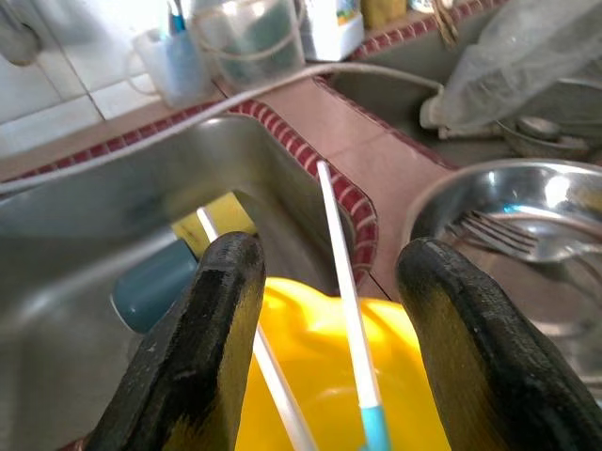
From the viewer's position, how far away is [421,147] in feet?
1.007

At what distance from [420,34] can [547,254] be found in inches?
16.06

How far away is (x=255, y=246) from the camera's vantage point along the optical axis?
0.326 ft

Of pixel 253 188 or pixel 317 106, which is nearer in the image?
pixel 317 106

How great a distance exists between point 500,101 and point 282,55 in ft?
0.924

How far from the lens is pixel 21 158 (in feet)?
1.449

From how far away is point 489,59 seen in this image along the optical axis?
0.498 m

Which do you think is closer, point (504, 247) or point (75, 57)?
point (504, 247)

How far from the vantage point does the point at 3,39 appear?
339 mm

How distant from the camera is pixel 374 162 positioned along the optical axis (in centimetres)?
30.5

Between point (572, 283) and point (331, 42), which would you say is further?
point (331, 42)

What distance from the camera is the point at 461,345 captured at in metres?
0.070

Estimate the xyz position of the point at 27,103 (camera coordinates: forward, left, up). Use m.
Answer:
(0.433, 0.318, 0.140)

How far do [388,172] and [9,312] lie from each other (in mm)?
451

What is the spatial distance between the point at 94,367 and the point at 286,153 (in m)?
0.307

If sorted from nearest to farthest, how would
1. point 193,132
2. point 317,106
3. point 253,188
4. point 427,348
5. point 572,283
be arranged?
point 427,348 → point 572,283 → point 317,106 → point 193,132 → point 253,188

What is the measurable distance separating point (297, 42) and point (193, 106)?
14.3 cm

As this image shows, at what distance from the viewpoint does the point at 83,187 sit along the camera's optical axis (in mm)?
424

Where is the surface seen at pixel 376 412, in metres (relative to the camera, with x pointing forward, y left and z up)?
(0.112, -0.022, -0.056)

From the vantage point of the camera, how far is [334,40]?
1.460 feet

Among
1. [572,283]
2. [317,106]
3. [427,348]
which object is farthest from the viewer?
[317,106]

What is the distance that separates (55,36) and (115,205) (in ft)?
0.632

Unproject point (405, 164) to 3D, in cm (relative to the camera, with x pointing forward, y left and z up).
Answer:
(29.3, -7.9, 4.7)
